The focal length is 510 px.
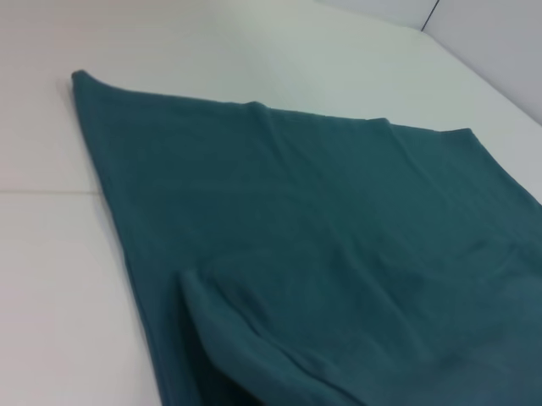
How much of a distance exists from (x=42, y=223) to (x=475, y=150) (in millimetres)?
554

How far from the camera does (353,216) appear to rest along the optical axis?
1.491ft

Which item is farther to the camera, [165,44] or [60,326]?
[165,44]

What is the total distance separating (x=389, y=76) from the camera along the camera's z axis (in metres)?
0.812

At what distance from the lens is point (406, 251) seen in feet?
1.453

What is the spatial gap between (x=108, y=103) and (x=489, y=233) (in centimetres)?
38.7

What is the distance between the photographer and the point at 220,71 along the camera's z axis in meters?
0.588

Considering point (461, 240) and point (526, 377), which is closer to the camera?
point (526, 377)

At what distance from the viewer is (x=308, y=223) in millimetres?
421

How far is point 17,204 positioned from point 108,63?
22.8cm

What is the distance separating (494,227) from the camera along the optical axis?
53.8cm

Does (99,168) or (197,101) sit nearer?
(99,168)

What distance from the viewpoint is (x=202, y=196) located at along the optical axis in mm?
395

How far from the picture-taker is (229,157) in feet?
1.480

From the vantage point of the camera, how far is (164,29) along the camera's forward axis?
0.620 m

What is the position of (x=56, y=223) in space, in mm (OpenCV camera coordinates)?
(-129, 11, 321)

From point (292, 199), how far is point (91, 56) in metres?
0.243

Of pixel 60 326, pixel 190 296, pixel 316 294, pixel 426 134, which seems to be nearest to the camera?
pixel 60 326

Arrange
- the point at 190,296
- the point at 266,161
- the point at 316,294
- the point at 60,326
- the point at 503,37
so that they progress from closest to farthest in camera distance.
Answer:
the point at 60,326 → the point at 190,296 → the point at 316,294 → the point at 266,161 → the point at 503,37

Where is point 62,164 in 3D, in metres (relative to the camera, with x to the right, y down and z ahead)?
(-0.143, -0.029, 0.365)

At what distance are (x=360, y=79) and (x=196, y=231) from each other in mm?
477

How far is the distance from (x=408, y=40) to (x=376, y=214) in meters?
0.698

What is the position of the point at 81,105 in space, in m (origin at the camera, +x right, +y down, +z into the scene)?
(-0.151, -0.083, 0.428)
